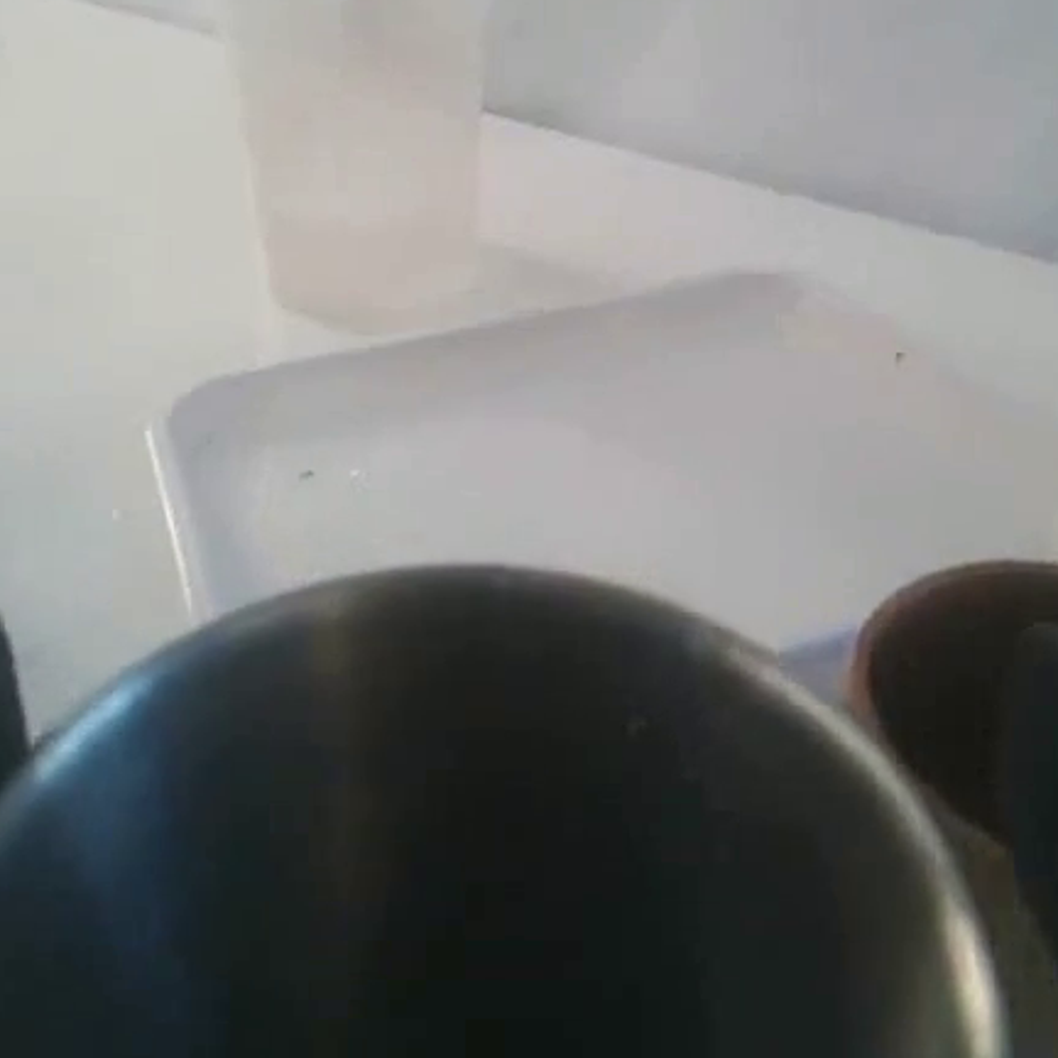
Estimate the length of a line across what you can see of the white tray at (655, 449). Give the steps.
Actual size ≈ 25.9 cm
Edge pixels: (185, 577), (1028, 406)
Apparent size = sqrt((1028 - 185)^2 + (577 - 406)^2) = 860 px
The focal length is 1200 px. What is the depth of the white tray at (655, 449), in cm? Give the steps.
Depth = focal length * actual size / apparent size = 1200 * 25.9 / 860 = 36.1 cm
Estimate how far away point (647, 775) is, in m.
0.118
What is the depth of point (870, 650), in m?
0.200
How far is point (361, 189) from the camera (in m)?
0.442
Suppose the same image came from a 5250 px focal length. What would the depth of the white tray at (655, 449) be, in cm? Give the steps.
Depth = focal length * actual size / apparent size = 5250 * 25.9 / 860 = 158.1 cm
